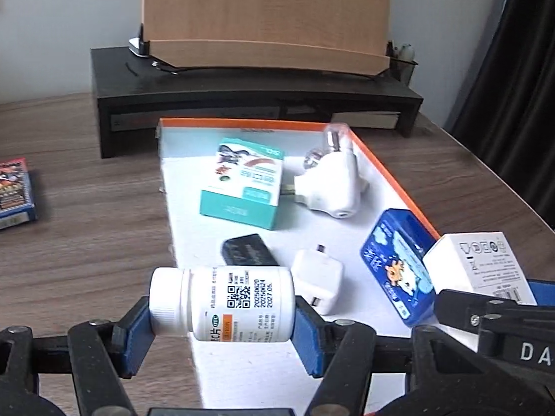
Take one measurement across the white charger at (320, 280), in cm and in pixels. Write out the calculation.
True size ~ 4.4 cm
Endpoints: (293, 260), (339, 295)
Size in the image = sqrt((339 - 293)**2 + (295 - 260)**2) = 58 px
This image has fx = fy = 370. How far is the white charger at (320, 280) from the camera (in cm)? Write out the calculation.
Depth = focal length * true size / size in the image = 370 * 4.4 / 58 = 28.1 cm
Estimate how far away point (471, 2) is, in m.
0.652
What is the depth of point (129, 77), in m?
0.400
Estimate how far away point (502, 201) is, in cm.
46.1
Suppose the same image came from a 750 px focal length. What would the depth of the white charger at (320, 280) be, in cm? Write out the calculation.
Depth = focal length * true size / size in the image = 750 * 4.4 / 58 = 56.9 cm
